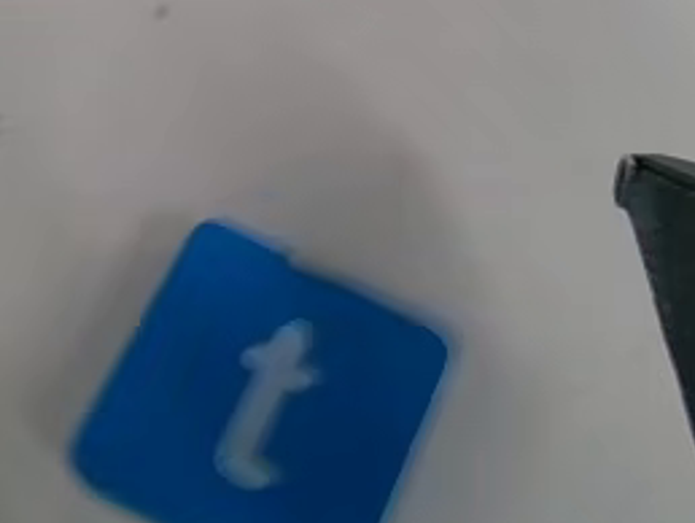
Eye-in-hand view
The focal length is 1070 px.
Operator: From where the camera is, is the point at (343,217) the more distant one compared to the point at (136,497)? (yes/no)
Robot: yes
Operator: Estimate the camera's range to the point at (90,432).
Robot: 11.8 cm
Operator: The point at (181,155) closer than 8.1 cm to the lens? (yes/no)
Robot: no
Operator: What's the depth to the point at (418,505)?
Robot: 12.9 cm
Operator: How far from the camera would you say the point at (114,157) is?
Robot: 13.6 cm
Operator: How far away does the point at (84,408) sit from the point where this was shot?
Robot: 12.5 cm
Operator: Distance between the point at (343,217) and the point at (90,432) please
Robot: 4.2 cm
